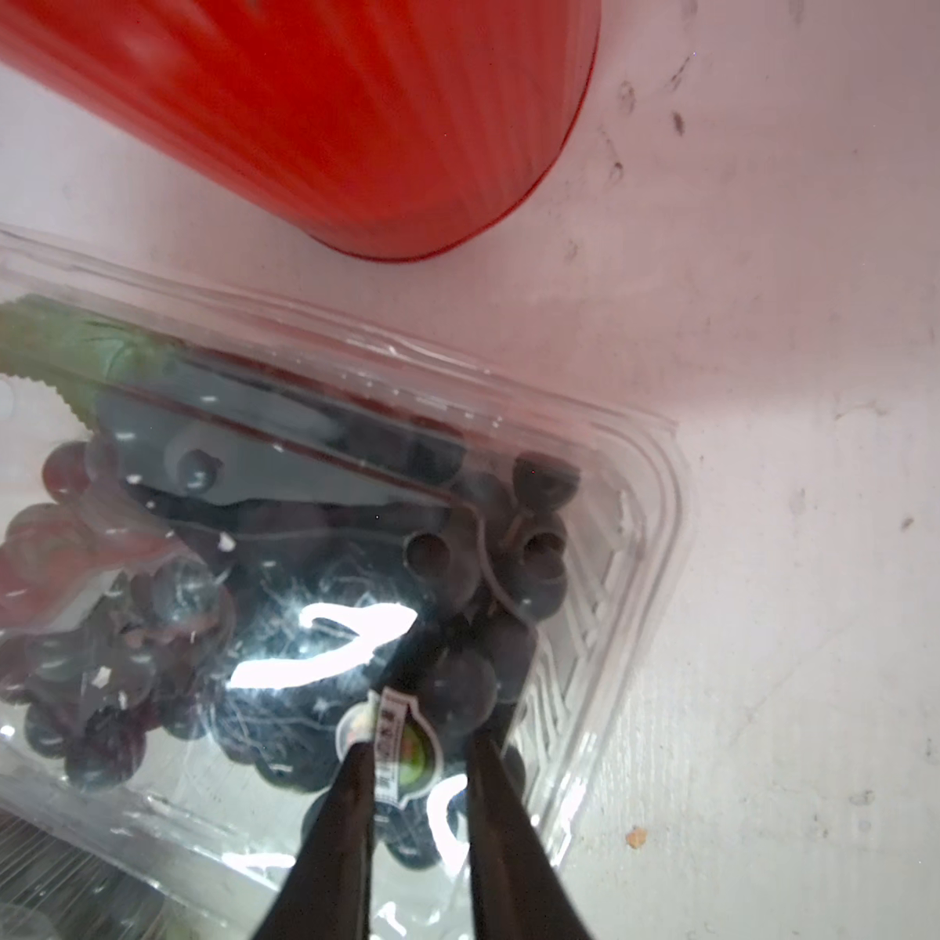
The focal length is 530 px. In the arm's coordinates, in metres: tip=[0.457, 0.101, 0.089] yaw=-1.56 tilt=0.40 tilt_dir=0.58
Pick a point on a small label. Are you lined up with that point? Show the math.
Small label: pixel (391, 745)
Going straight down, the gripper lands at: (442, 729)
Gap right in the image ≈ -0.010 m
Gap up in the image ≈ -0.004 m
Image right, in the arm's axes = (cos(yaw), sin(yaw)) = (cos(-1.56), sin(-1.56)) = (0.011, -1.000)
Image up, in the arm's axes = (-sin(yaw), cos(yaw)) = (1.000, 0.011)
Move = gap right × image right + gap up × image up = -0.010 × (0.011, -1.000) + (-0.004) × (1.000, 0.011) = (-0.004, 0.010) m
Target = tip + move = (0.457, 0.101) + (-0.004, 0.010) = (0.453, 0.111) m
Distance to move = √((-0.004)² + 0.010²) = 0.011 m
Lined up (within 0.02 m)? 0.011 < 0.02, so yes
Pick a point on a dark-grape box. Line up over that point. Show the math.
Dark-grape box: pixel (186, 529)
Going straight down, the gripper lands at: (442, 729)
Gap right in the image ≈ -0.058 m
Gap up in the image ≈ 0.035 m
Image right, in the arm's axes = (cos(yaw), sin(yaw)) = (cos(-1.56), sin(-1.56)) = (0.011, -1.000)
Image up, in the arm's axes = (-sin(yaw), cos(yaw)) = (1.000, 0.011)
Move = gap right × image right + gap up × image up = -0.058 × (0.011, -1.000) + 0.035 × (1.000, 0.011) = (0.034, 0.058) m
Target = tip + move = (0.457, 0.101) + (0.034, 0.058) = (0.491, 0.159) m
Distance to move = √(0.034² + 0.058²) = 0.067 m
Lined up to begin with (within 0.02 m)? 0.067 ≥ 0.02, so no
